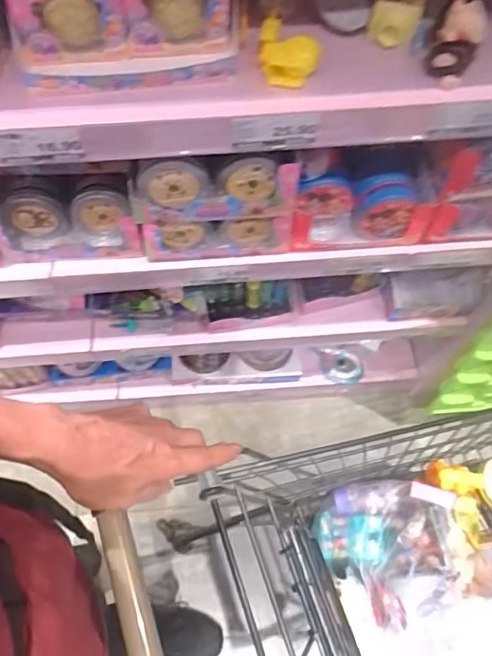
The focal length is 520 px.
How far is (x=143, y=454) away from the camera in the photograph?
1.324 ft

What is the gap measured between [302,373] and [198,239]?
2.172 feet

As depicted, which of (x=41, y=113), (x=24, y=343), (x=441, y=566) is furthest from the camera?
(x=24, y=343)

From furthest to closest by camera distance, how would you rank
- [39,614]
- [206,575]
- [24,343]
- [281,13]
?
[206,575], [24,343], [281,13], [39,614]

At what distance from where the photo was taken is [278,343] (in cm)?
106.4

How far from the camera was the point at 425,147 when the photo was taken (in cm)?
75.5

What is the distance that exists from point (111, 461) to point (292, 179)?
1.367ft

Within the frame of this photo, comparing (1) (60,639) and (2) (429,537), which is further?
(2) (429,537)

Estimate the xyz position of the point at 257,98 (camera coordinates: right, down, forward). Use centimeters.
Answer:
(1.1, -24.5, 56.3)

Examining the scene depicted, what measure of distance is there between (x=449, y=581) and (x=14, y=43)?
0.889m

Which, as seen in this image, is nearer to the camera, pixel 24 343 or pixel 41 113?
pixel 41 113

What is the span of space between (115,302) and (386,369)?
709mm

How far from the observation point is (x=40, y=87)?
1.775ft

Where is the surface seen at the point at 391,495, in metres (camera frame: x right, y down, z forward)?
(0.231, 0.268, 0.843)

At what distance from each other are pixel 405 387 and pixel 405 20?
3.062 feet

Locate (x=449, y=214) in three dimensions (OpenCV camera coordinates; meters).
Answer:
(0.290, -0.162, 0.769)

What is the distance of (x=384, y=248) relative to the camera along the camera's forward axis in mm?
807

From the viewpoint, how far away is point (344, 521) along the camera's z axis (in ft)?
2.764

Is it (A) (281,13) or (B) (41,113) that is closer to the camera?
(B) (41,113)

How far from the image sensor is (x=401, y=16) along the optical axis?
0.583 meters

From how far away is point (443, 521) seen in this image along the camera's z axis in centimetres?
79.3

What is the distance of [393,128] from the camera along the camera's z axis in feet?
1.886

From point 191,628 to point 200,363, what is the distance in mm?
584
